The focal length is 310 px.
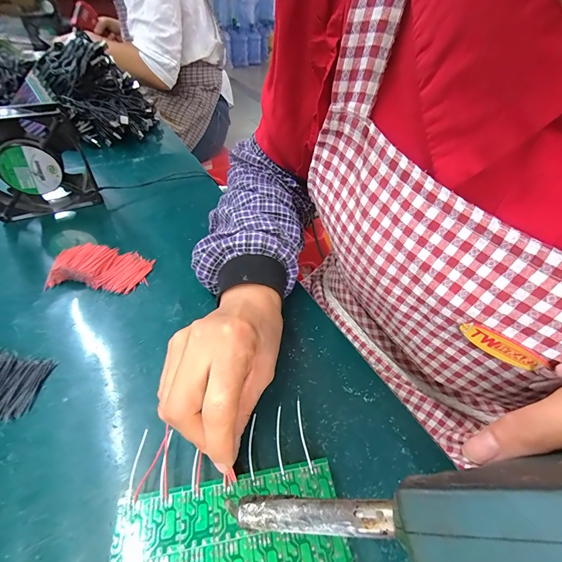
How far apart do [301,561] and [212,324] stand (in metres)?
0.142

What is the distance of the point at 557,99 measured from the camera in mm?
118

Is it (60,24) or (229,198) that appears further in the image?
(60,24)

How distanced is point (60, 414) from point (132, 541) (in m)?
0.112

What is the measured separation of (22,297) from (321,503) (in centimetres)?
33.7

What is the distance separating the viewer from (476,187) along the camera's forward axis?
0.153 meters

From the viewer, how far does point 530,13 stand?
0.116 meters

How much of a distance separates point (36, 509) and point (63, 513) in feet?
0.057

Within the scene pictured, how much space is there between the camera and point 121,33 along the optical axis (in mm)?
923

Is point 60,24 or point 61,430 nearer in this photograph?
point 61,430

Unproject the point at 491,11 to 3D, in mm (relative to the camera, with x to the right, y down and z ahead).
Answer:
(85, -108, 122)

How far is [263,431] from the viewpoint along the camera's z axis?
0.750ft

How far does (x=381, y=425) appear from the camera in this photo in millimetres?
234

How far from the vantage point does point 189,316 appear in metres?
0.301

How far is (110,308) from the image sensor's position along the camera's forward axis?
0.992 feet

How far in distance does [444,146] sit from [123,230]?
364 mm

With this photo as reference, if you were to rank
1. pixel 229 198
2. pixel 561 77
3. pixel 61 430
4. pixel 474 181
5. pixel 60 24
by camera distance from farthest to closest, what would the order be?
1. pixel 60 24
2. pixel 229 198
3. pixel 61 430
4. pixel 474 181
5. pixel 561 77

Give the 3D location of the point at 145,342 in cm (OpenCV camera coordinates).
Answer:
(-12.3, 5.6, 27.8)

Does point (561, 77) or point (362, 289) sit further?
point (362, 289)

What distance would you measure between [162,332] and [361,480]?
203 millimetres

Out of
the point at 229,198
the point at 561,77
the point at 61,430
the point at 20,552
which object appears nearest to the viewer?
the point at 561,77

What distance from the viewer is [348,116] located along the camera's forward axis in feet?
0.622

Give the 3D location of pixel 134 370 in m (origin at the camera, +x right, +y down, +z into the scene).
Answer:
(-0.124, 0.076, 0.259)
